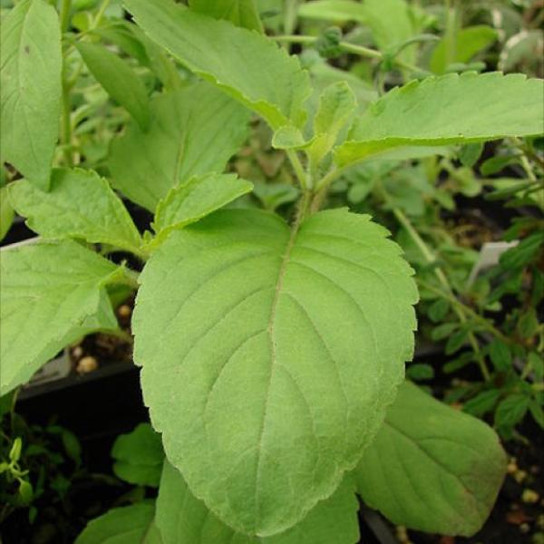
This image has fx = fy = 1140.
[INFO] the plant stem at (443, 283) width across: 0.1 in
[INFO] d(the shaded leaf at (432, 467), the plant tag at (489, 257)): 3.2 in
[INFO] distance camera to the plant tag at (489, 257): 12.6 in
